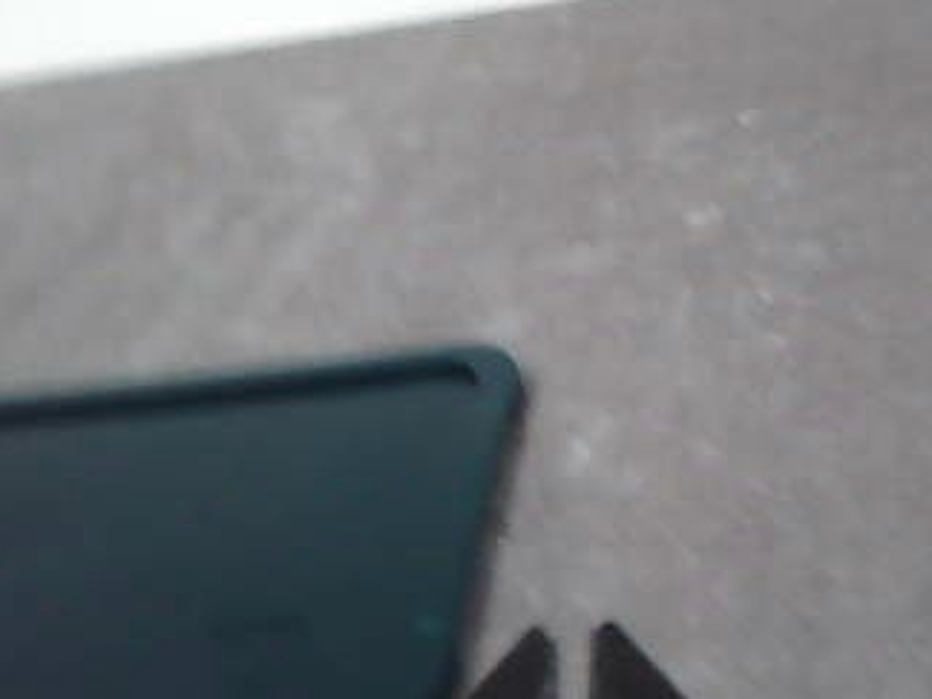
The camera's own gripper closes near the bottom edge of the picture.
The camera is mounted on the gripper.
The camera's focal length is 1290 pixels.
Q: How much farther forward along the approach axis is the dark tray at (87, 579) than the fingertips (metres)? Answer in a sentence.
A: Counting only the direction the gripper points, the dark tray at (87, 579) is ahead of the jaw tips by 0.198 m.
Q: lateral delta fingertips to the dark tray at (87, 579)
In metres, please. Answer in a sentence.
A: To line the gripper up with the dark tray at (87, 579), it needs to move 0.128 m to the left.
